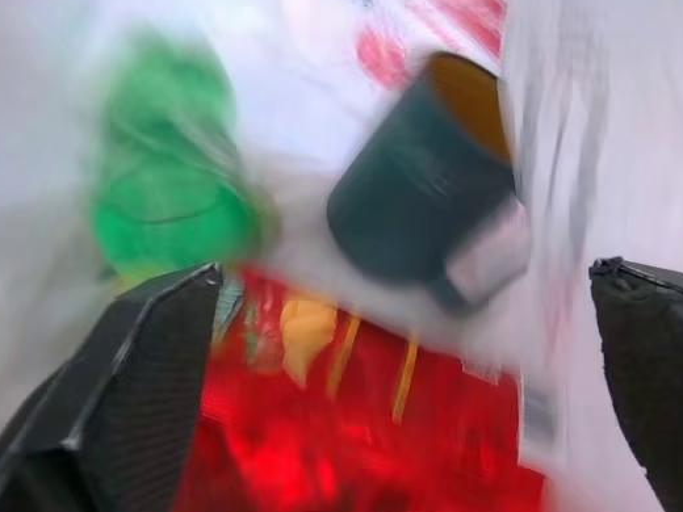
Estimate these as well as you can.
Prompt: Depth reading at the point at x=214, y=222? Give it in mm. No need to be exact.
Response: 177 mm

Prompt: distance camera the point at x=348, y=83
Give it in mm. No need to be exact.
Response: 261 mm

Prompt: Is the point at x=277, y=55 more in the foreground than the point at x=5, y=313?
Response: no

